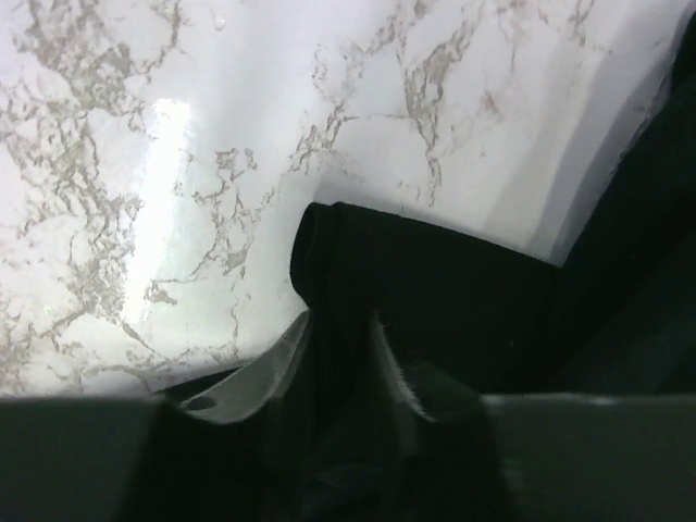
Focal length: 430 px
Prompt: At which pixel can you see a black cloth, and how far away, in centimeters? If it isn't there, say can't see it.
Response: (435,295), 14.3 centimetres

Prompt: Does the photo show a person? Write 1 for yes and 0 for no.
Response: 0

